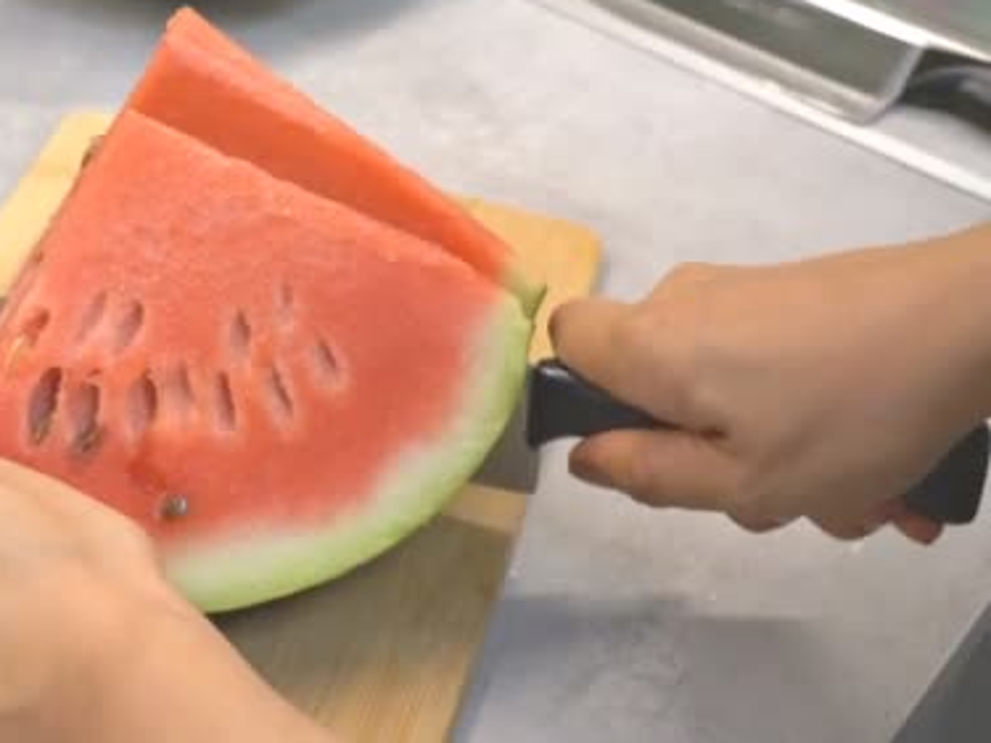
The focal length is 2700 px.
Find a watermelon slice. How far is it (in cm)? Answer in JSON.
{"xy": [244, 366], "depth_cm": 80.1}
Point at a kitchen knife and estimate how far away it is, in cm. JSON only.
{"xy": [543, 408], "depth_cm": 79.4}
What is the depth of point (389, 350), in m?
0.801
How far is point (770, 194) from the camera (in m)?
0.979
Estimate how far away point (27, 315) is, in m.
0.804
